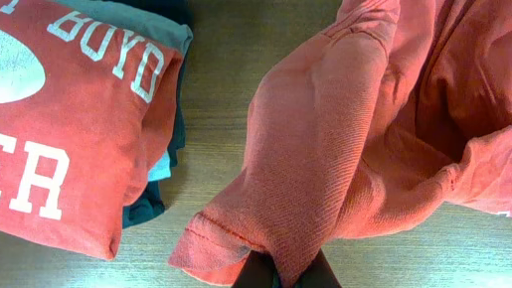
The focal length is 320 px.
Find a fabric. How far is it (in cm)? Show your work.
Pixel: (74, 78)
Edge pixels: (28, 239), (82, 14)
Span in the image = √((82 - 28)² + (239 - 14)²) = 231 px
True span ≈ 17.0 cm
Distance from the camera = focal length × true span / span in the image = 320 × 17.0 / 231 = 23.5 cm
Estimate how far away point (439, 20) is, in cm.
31.8
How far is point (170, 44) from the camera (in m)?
0.282
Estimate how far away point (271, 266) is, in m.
0.068
